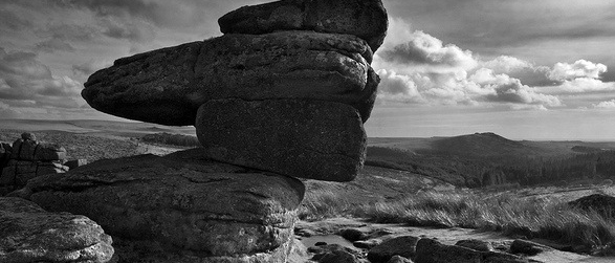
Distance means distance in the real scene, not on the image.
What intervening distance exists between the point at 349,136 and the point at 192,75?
404cm

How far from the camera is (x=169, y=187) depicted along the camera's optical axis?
34.5ft

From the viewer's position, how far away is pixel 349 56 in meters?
11.9

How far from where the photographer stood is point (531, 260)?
11.8 metres

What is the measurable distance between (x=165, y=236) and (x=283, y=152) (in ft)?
10.9

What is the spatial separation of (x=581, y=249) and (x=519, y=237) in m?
2.35

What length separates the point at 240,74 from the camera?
12023mm

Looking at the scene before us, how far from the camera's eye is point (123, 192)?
34.3 ft

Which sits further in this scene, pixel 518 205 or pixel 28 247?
pixel 518 205

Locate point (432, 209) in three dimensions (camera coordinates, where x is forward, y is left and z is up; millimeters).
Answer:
(22351, -5345, -3322)

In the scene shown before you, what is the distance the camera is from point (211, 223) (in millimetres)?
9936

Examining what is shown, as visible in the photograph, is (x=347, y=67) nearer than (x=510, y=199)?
Yes

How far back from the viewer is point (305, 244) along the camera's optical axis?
1684 centimetres

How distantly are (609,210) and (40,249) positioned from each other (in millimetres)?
17413

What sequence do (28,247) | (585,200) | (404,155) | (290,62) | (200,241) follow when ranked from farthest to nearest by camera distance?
(404,155) → (585,200) → (290,62) → (200,241) → (28,247)

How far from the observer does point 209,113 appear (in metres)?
12.3

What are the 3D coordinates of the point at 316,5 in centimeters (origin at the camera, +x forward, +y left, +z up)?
(1249, -23, 301)

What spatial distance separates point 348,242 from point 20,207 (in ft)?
35.5

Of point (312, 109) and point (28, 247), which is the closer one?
point (28, 247)

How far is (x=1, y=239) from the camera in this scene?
752cm

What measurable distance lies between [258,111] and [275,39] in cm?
172

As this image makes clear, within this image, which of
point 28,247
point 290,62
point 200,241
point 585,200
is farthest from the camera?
point 585,200

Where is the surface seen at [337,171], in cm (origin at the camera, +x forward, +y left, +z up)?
(1206, -70, -92)
